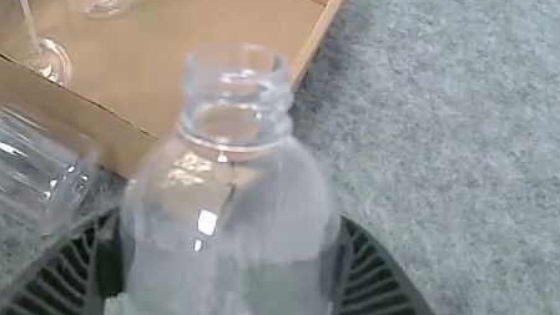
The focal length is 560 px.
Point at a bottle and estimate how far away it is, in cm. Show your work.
Location: (230, 232)
Edge pixels: (121, 237), (336, 237)
Apparent size = 336 - 121 = 215 px
Real size ≈ 4.6 cm
Distance = focal length * real size / apparent size = 560 * 4.6 / 215 = 12.0 cm
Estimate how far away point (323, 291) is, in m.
0.118
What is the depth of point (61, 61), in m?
0.282
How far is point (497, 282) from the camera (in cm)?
25.4
